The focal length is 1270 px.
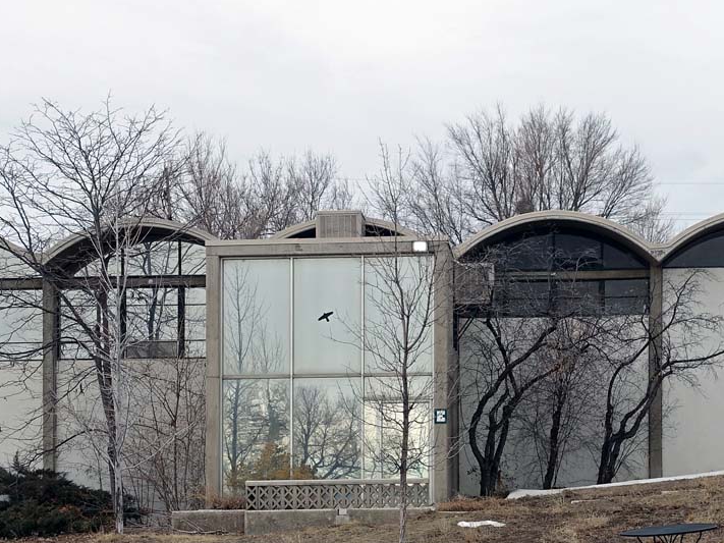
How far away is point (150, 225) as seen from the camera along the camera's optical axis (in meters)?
30.9

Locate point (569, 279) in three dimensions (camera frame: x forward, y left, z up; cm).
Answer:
(3318, -540, -21)

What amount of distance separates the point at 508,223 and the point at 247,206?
22.9m

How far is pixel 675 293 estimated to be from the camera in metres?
32.9

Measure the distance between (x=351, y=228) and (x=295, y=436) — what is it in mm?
4774

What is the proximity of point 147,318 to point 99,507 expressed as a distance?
636 centimetres

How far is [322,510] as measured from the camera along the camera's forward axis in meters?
24.4

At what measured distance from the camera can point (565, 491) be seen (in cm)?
2710

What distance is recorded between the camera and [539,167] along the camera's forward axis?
166 feet

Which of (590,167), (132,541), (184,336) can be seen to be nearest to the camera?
(132,541)

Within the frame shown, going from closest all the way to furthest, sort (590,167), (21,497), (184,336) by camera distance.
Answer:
(21,497) < (184,336) < (590,167)

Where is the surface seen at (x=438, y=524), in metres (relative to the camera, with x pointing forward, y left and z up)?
(21.71, -1.31, -4.33)

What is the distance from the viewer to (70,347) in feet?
108

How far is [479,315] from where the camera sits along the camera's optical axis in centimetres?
3319

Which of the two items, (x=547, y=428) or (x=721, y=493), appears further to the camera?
(x=547, y=428)

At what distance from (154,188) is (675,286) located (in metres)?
13.6

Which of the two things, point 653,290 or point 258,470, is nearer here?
point 258,470

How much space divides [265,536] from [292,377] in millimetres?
4578

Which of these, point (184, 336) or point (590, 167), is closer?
point (184, 336)

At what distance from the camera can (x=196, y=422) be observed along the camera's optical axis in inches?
1161

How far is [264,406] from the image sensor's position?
2603 centimetres

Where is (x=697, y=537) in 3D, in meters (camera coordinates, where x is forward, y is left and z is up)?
(17.09, -4.51, -3.58)

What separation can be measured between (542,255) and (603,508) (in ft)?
39.8
